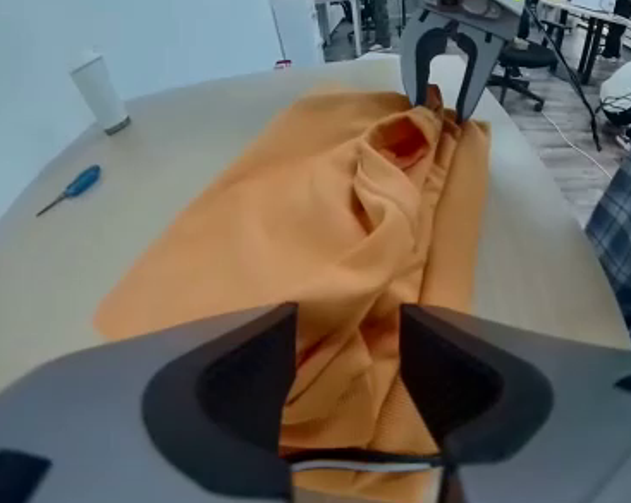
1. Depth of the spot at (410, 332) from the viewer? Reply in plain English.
9.1 centimeters from the camera.
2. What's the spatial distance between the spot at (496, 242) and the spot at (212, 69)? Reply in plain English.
Close to 140.8 centimeters.
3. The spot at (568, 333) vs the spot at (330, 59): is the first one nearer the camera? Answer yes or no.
Yes.
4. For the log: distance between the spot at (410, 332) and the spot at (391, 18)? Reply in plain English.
Roughly 527.4 centimeters.
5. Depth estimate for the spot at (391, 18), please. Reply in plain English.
321.6 centimeters from the camera.
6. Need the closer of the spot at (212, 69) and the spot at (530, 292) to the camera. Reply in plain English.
Pretty sure it's the spot at (530, 292).
